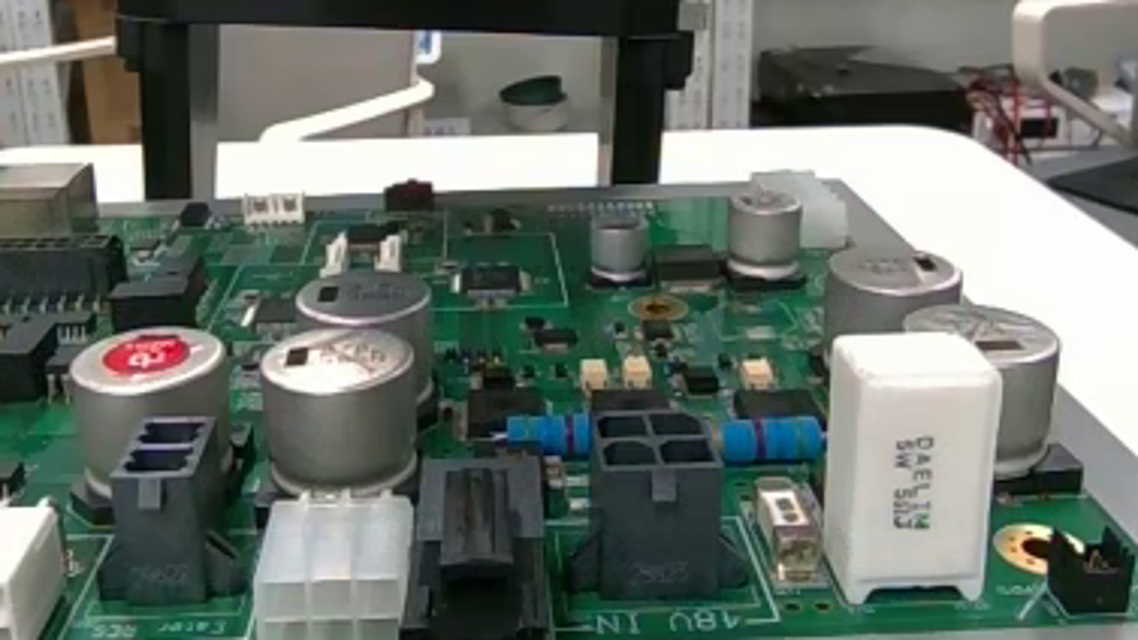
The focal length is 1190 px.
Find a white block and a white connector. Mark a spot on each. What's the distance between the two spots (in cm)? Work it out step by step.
White block: pixel (910, 466), depth ≈ 11.8 cm
White connector: pixel (333, 584), depth ≈ 11.1 cm
Difference across the image ≈ 5.7 cm
Depth difference = 11.8 − 11.1 = 0.7 cm
Straight-line distance = √(difference across the image² + depth difference²) = √(5.7² + 0.7²) = 5.7 cm
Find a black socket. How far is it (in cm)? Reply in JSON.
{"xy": [650, 478], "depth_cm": 11.9}
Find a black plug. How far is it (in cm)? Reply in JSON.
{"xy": [475, 560], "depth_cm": 10.8}
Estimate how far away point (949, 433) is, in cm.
11.7
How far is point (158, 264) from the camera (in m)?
0.218
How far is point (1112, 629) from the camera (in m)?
0.113
